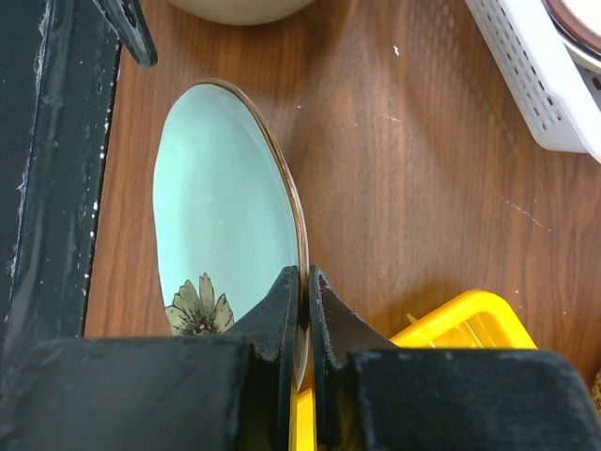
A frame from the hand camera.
Between pixel (573, 196) and pixel (496, 372), the one that comes first in depth is pixel (496, 372).
Taking pixel (184, 151) as the reference, pixel (7, 156) is farther away by 9.0 cm.
The distance separating pixel (184, 151) and pixel (573, 196) is roughly 27.9 cm.
The camera is separated from pixel (524, 301) by 27.4 cm.
Pixel (134, 14) appears at a camera distance of 10.5 cm.
The straight-line distance between pixel (496, 372) and pixel (524, 301) is 28.6 cm.
Measured from the camera, pixel (218, 67) is 29.8 cm away.
